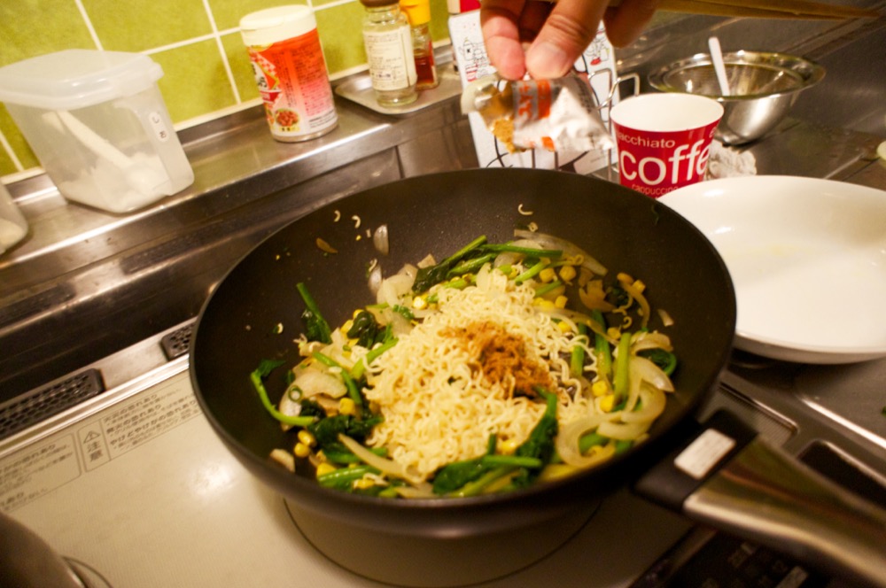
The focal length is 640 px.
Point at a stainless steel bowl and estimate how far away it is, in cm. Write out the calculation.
Pixel: (747, 88)
Opposite edges: (649, 81), (818, 81)
Size in the image = 818 - 649 = 169 px
Actual size ≈ 18.1 cm
Distance = focal length * actual size / size in the image = 640 * 18.1 / 169 = 68.5 cm
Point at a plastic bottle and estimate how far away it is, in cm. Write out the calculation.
Pixel: (290, 72)
Opposite edges: (272, 8), (309, 137)
Size in the image = sqrt((309 - 272)^2 + (137 - 8)^2) = 134 px
Actual size ≈ 11.3 cm
Distance = focal length * actual size / size in the image = 640 * 11.3 / 134 = 54.0 cm
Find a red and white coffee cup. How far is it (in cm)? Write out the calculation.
Pixel: (664, 140)
Opposite edges: (620, 177), (711, 98)
Size in the image = sqrt((711 - 620)^2 + (177 - 98)^2) = 121 px
Actual size ≈ 9.8 cm
Distance = focal length * actual size / size in the image = 640 * 9.8 / 121 = 51.8 cm
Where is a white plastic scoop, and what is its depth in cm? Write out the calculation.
Pixel: (114, 156)
Opposite edges: (47, 112), (158, 188)
Size in the image = sqrt((158 - 47)^2 + (188 - 112)^2) = 135 px
Actual size ≈ 10.3 cm
Distance = focal length * actual size / size in the image = 640 * 10.3 / 135 = 48.8 cm
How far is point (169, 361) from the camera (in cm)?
49.4
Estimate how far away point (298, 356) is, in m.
0.483
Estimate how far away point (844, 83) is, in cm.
89.7
